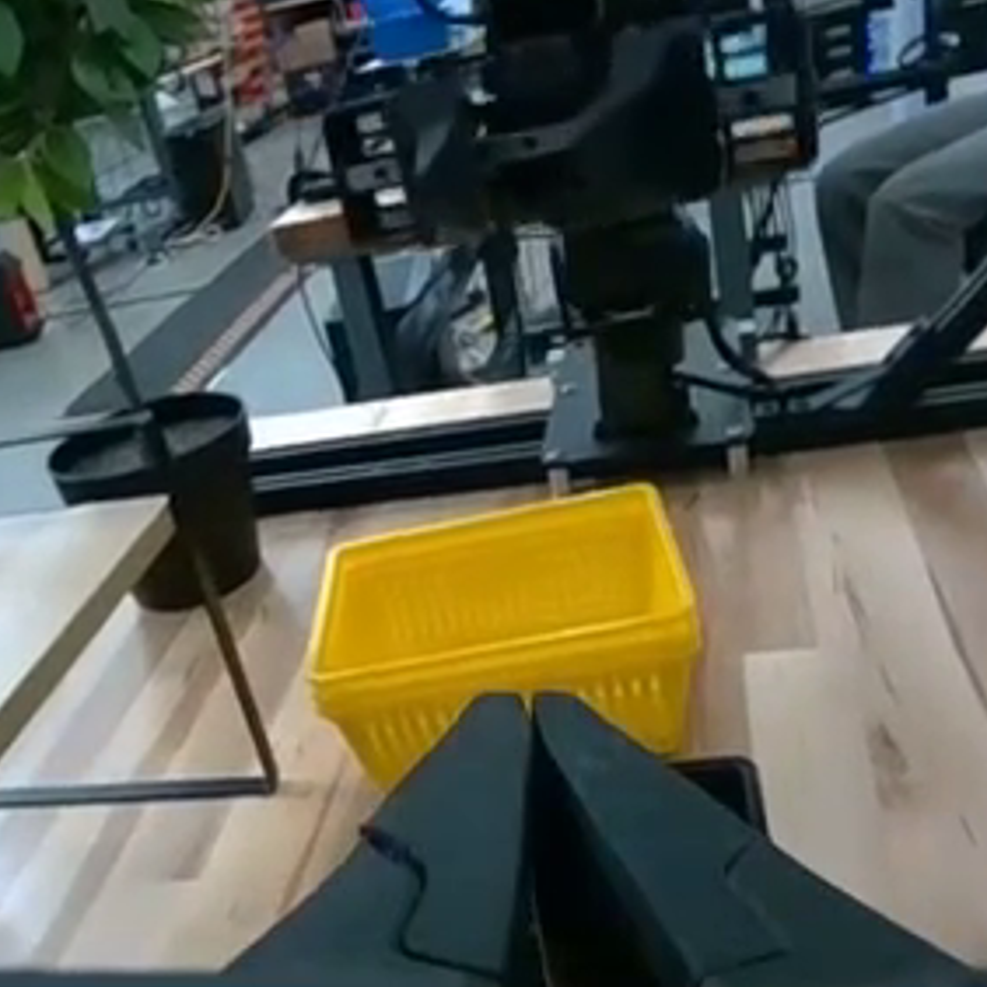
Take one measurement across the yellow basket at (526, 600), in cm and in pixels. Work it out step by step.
Physical span ≈ 15.6 cm
Opposite edges: (309, 659), (695, 615)
Span in pixels = sqrt((695 - 309)^2 + (659 - 615)^2) = 388 px
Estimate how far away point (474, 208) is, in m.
0.462
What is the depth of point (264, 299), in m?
4.586
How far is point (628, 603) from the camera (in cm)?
51.7
